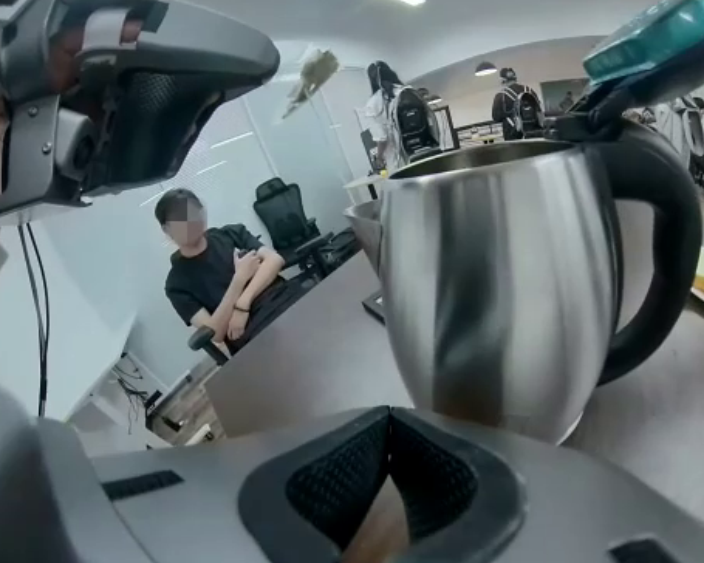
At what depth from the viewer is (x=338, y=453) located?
0.218 ft

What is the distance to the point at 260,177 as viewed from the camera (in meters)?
2.593

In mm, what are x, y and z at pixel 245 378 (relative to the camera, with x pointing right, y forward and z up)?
(-182, 365, -156)

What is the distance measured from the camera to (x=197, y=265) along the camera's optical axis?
1.087 m

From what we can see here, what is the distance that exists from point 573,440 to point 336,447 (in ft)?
0.640

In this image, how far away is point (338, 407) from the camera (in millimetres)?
245

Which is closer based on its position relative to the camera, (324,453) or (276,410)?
(324,453)

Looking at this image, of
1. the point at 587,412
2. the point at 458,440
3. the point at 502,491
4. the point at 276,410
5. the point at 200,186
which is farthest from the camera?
the point at 200,186

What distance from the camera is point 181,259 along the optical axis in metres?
1.072

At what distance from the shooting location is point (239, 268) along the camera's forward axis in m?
1.110

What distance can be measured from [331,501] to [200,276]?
1.259 meters

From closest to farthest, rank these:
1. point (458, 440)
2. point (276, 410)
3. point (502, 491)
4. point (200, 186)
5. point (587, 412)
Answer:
point (502, 491) < point (458, 440) < point (587, 412) < point (276, 410) < point (200, 186)

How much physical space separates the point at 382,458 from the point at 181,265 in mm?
1308

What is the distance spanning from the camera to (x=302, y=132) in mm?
2849

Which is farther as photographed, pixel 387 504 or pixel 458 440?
pixel 387 504

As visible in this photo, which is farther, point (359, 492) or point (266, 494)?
point (359, 492)

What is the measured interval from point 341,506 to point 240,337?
1.074 meters

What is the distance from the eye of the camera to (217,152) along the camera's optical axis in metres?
2.276

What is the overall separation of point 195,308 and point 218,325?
0.483 feet

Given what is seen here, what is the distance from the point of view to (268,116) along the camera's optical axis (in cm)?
257.1

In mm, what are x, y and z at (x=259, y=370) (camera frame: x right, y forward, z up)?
(-157, 368, -143)

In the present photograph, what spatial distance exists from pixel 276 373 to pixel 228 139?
2.903 m

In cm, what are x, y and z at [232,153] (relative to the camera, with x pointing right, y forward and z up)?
(-133.5, 237.6, 139.7)
